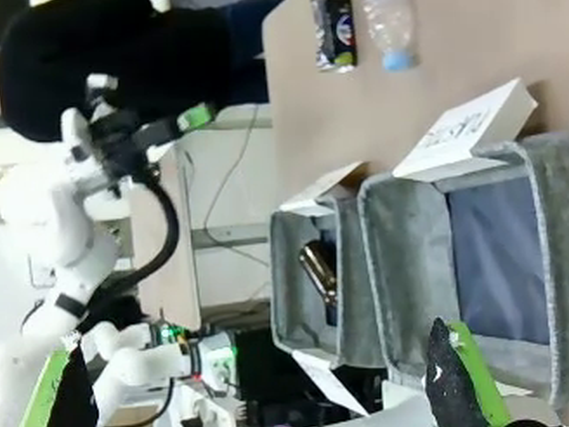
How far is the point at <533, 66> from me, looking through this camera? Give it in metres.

0.561 m

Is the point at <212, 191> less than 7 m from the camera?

Yes

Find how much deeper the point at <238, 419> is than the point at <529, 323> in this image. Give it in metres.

1.325 m

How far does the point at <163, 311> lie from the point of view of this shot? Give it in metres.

2.190 m

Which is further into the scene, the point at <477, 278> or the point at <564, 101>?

The point at <477, 278>

